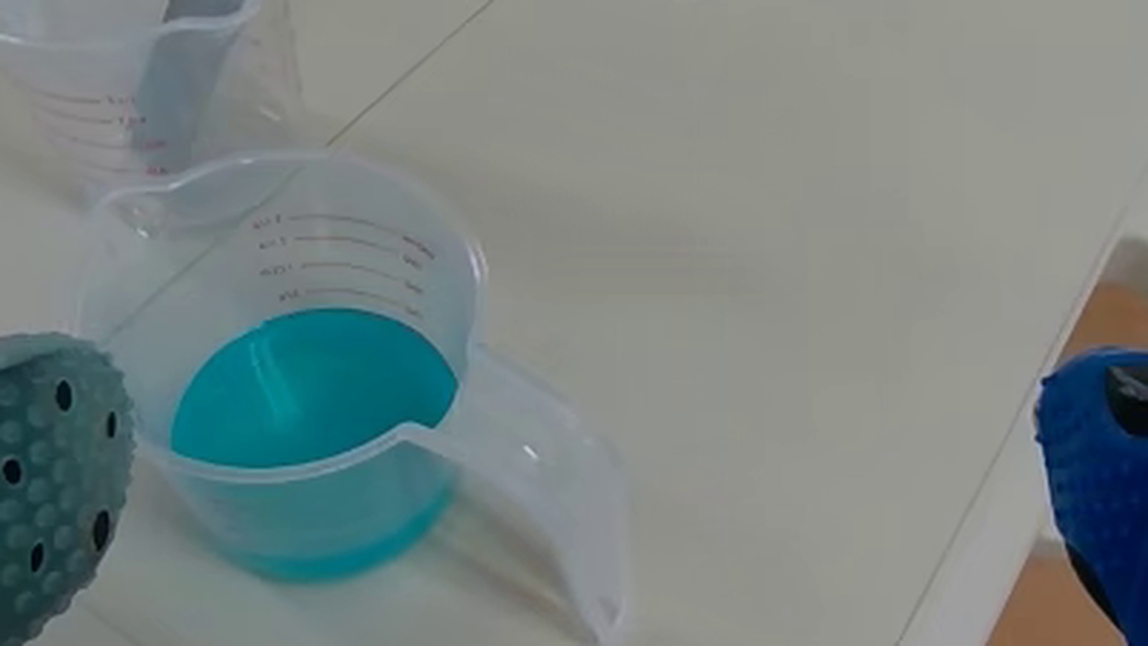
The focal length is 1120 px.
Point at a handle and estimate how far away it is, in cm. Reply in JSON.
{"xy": [509, 430], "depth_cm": 26.1}
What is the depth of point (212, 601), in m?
0.310
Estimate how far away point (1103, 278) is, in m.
0.409
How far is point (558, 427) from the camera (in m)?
0.265
